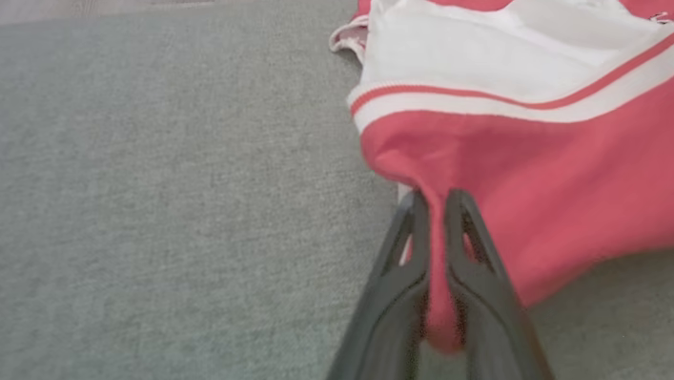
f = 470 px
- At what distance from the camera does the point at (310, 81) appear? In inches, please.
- The z-distance from the camera to the point at (310, 81) is 7.5 in.
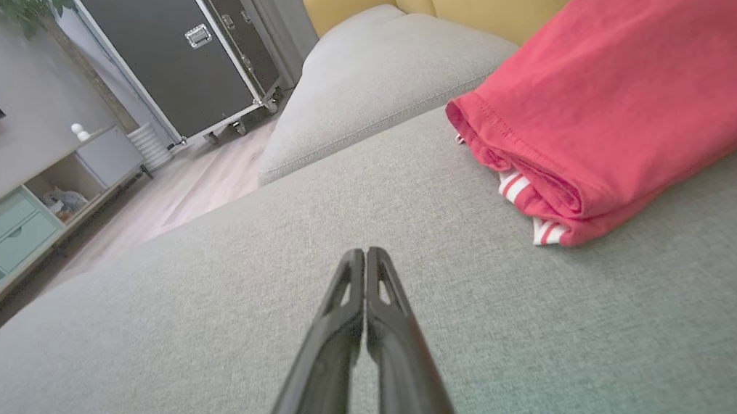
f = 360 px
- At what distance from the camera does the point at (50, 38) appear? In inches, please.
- The z-distance from the camera to the point at (50, 38) is 111.6 in.
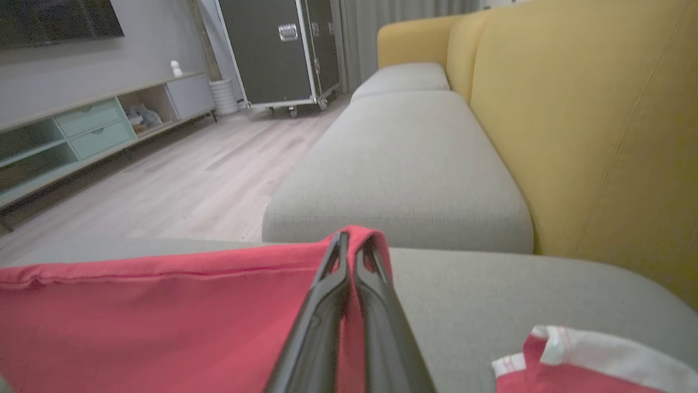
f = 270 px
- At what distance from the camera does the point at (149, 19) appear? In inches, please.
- The z-distance from the camera to the point at (149, 19) is 91.5 in.
